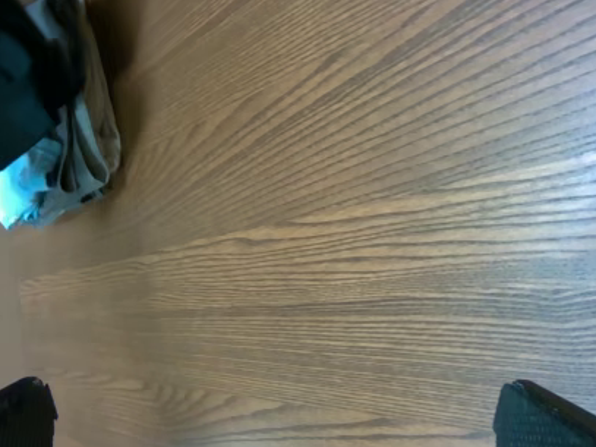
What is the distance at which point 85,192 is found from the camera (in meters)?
0.576

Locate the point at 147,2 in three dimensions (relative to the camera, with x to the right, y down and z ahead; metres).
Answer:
(-0.175, -0.256, 0.542)

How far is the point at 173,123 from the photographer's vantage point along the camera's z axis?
52.3 centimetres

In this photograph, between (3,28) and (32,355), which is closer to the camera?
(3,28)

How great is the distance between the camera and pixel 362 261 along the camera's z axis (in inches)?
14.52

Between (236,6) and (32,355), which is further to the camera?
(32,355)

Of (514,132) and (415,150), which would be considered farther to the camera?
(415,150)

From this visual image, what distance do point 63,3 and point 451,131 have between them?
51.0 cm

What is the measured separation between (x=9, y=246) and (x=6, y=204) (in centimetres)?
35.7

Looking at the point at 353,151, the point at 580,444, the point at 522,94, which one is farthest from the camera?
the point at 353,151

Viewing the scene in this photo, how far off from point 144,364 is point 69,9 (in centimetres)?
45.6

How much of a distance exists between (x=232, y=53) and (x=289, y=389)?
318mm

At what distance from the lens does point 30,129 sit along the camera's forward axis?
0.469 metres

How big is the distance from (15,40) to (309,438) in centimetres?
45.6

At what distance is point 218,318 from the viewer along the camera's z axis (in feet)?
1.614

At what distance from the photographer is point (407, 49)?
13.05 inches

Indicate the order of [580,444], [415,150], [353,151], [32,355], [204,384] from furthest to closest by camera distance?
[32,355] > [204,384] > [353,151] > [415,150] > [580,444]

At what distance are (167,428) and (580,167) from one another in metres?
0.524

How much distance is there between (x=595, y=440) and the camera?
0.227ft

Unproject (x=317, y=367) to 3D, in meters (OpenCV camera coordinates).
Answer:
(0.016, 0.123, 0.406)

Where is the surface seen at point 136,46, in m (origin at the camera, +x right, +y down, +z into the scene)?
(-0.193, -0.212, 0.561)

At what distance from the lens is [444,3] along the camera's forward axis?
313 millimetres

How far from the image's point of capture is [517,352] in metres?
0.297
